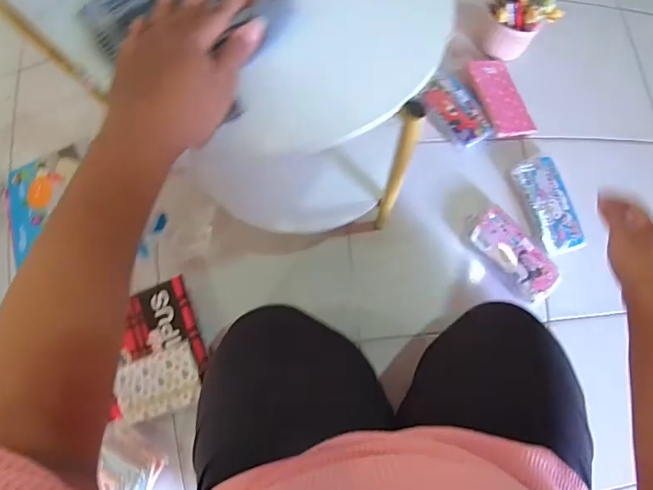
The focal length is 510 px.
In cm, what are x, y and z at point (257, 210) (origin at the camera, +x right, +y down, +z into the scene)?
(-9.5, -4.8, 69.5)

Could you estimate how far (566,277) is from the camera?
74.6 centimetres

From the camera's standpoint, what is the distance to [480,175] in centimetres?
76.6

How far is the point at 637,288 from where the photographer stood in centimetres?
40.7

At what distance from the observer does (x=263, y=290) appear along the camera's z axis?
767mm

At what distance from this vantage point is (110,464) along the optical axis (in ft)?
2.189

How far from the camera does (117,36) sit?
1.222 ft

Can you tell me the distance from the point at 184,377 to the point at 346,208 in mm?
334

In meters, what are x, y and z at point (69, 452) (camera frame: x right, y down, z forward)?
(-0.165, 0.126, 0.272)

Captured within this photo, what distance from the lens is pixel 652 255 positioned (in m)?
0.408

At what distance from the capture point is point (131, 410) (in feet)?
2.276

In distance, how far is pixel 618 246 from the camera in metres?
0.429

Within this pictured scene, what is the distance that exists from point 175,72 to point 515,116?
1.988 ft

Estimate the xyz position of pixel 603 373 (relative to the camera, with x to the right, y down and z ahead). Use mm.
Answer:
(463, 196, 732)
